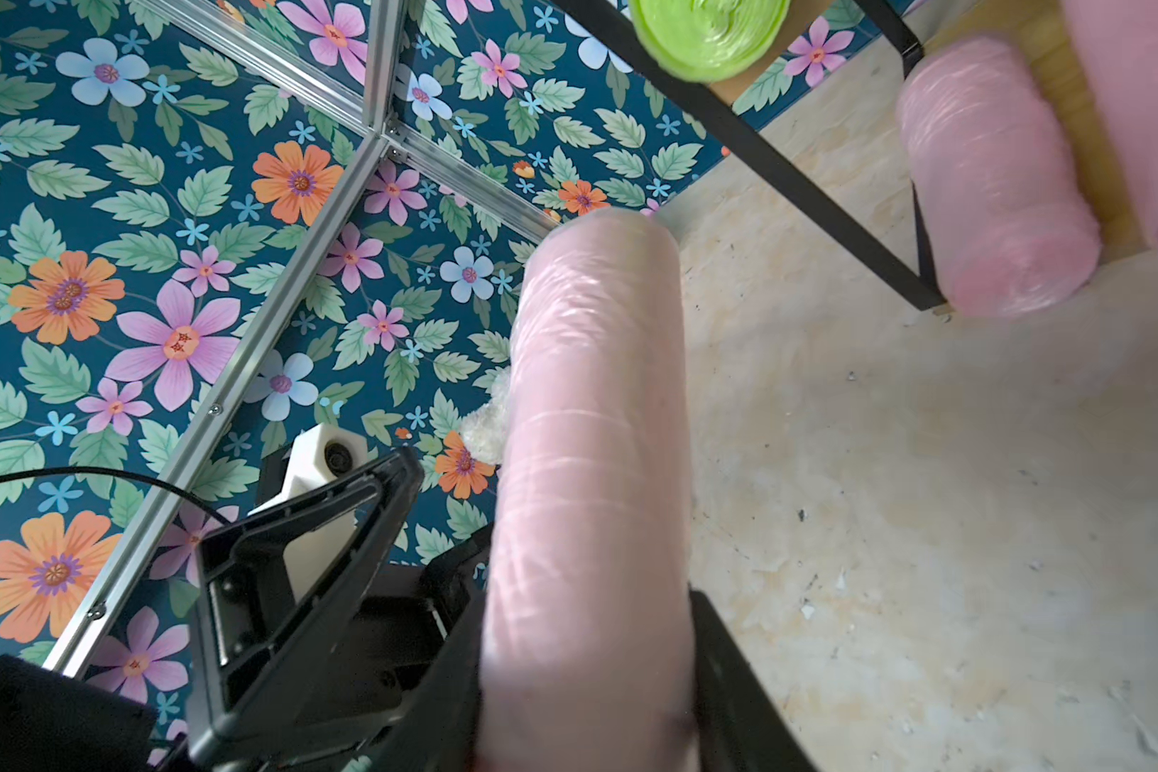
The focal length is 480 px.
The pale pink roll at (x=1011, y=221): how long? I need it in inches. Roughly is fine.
5 in or so.
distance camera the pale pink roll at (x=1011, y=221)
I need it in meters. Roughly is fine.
Estimated at 0.18 m.
